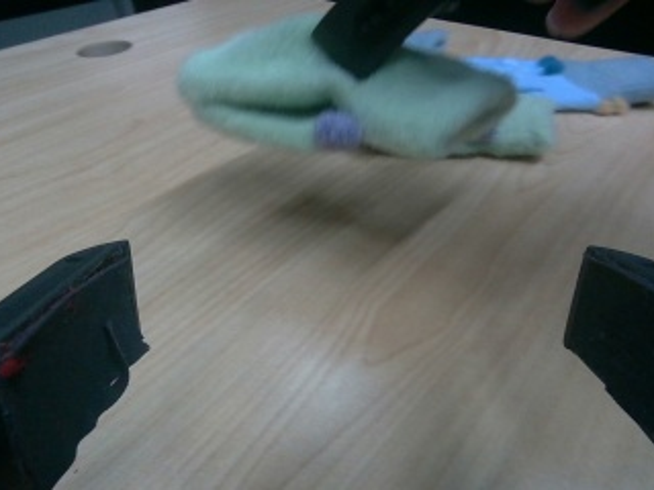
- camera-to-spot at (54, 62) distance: 381 mm.
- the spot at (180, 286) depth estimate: 172 mm.
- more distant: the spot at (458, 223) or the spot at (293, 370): The spot at (458, 223).
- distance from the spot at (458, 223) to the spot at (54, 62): 383 mm.
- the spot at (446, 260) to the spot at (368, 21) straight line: 95 mm.
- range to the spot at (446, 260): 183 mm.
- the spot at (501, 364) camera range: 146 mm.
